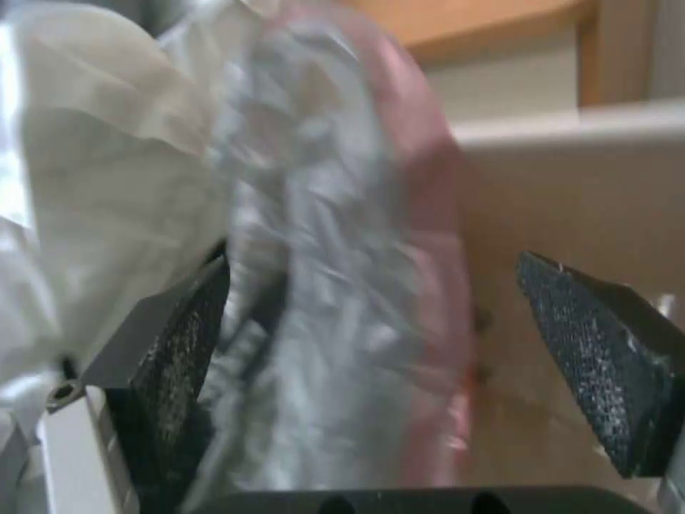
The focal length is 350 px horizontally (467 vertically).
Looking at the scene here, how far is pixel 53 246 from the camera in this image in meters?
0.301

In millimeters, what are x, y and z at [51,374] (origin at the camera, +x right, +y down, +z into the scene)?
(-262, 78, 305)

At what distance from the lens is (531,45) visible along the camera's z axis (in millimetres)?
272

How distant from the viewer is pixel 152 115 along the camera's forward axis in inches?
13.61

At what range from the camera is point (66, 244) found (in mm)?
307

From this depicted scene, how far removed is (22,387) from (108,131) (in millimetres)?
181

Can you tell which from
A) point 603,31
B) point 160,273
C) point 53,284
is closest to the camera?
point 603,31

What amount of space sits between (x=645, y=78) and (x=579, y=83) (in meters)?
0.320

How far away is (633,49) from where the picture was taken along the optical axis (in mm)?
372

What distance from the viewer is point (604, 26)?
25.5 centimetres

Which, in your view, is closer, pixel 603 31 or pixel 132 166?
pixel 603 31

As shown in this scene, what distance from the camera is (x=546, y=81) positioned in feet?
0.924

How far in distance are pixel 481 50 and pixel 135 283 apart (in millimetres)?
369

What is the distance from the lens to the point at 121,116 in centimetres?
32.5

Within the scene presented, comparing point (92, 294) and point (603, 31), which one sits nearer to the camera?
point (603, 31)

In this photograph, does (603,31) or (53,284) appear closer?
(603,31)

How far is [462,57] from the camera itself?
31.2 cm

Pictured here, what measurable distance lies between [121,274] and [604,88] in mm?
453

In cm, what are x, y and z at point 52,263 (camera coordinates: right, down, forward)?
(-25.8, 0.4, 30.2)

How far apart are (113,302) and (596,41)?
0.446 m

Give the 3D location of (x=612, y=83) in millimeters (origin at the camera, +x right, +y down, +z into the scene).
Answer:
(240, -117, 306)

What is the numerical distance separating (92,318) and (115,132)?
0.133 meters

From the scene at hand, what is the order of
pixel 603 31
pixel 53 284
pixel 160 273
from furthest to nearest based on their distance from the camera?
pixel 160 273 > pixel 53 284 > pixel 603 31
